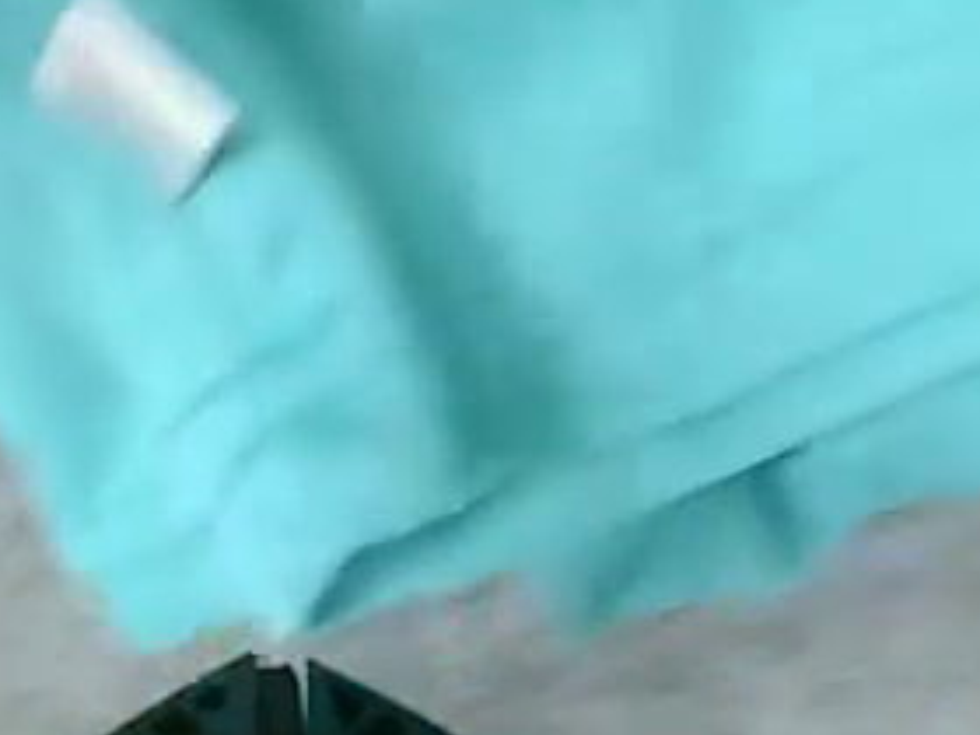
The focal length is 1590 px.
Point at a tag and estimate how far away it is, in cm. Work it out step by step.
Location: (134, 92)
Endpoints: (49, 24), (218, 160)
Apparent span = √((218 − 49)² + (160 − 24)²) = 217 px
Real span ≈ 2.0 cm
Distance from the camera = focal length × real span ÷ apparent span = 1590 × 2.0 ÷ 217 = 14.7 cm
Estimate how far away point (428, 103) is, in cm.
15.1
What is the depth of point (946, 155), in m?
0.145
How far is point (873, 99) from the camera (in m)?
0.144
